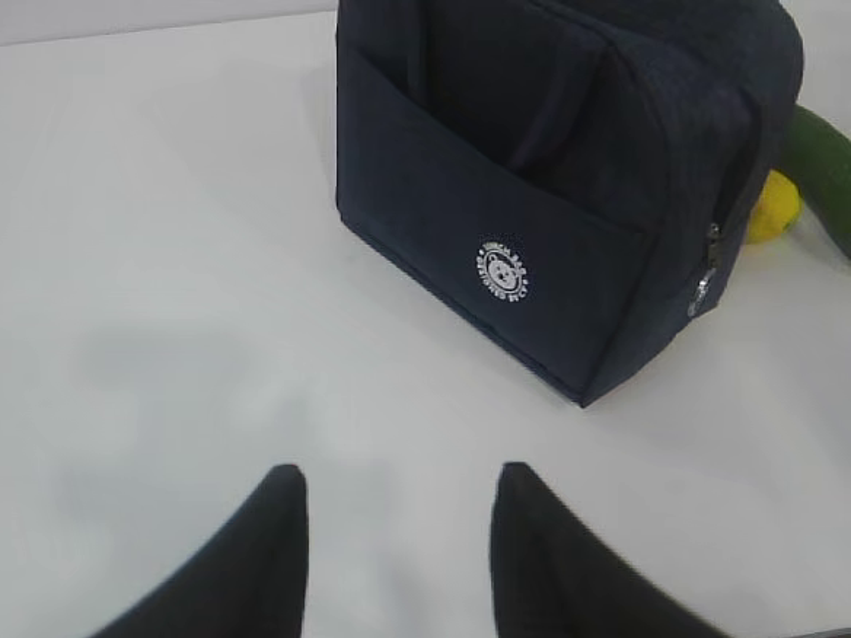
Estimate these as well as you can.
gripper-frame offset to the lunch bag seen at [558, 159], in centimetres? Answer: Right by 7.0 centimeters / up by 3.2 centimeters / forward by 21.4 centimeters
